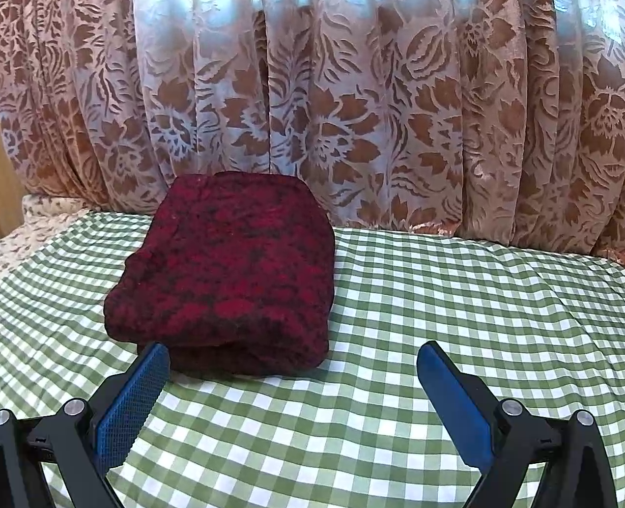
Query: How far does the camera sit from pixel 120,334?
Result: Roughly 21.0 centimeters from the viewpoint.
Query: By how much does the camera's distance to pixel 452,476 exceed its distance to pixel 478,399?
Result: 10.9 centimeters, approximately.
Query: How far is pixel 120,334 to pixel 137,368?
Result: Just about 16.7 centimeters.
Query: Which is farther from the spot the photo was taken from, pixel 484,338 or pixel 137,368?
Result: It would be pixel 484,338.
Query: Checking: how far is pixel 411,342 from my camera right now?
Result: 31.7 centimeters or so.
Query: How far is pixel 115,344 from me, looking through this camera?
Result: The depth is 29.2 centimeters.
